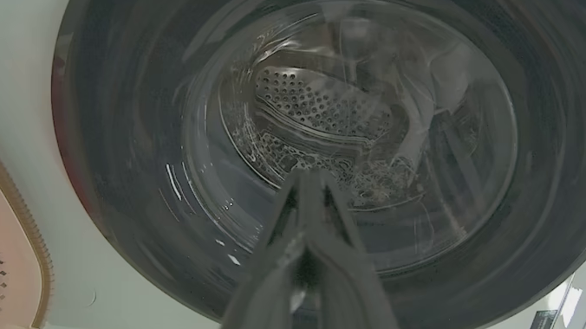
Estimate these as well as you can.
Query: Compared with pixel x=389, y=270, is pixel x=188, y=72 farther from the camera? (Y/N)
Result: N
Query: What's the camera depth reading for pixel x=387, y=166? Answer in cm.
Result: 42.0
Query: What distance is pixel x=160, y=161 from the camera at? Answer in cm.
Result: 39.3
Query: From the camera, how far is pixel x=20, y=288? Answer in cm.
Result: 45.3
